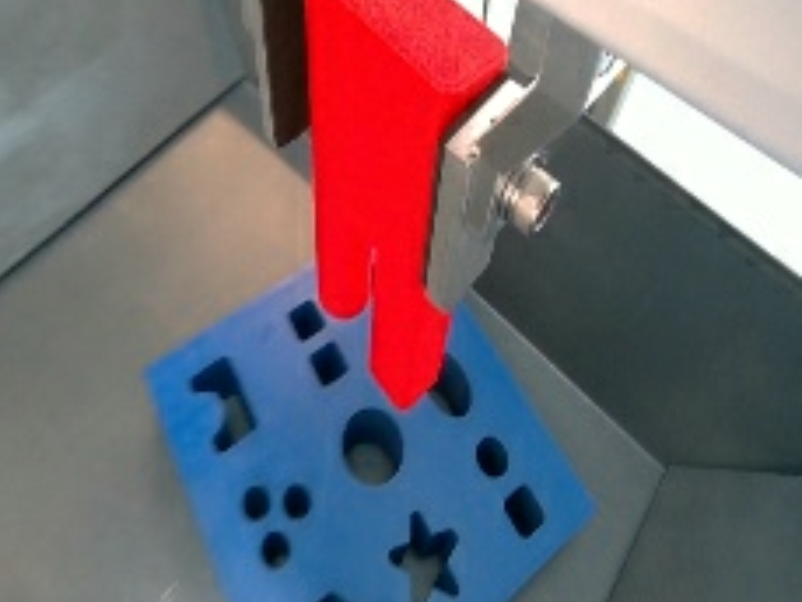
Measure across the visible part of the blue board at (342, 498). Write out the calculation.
Real size: about 22.2 cm
Edge pixels: (221, 576), (513, 389)
Size in pixels = sqrt((513 - 221)^2 + (576 - 389)^2) = 347 px
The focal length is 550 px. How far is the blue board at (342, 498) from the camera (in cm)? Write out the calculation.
Depth = focal length * real size / size in pixels = 550 * 22.2 / 347 = 35.2 cm
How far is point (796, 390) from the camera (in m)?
0.346
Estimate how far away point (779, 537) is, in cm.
34.2
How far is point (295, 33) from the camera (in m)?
0.138
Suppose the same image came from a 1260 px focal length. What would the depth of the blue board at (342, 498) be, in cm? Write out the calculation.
Depth = focal length * real size / size in pixels = 1260 * 22.2 / 347 = 80.6 cm
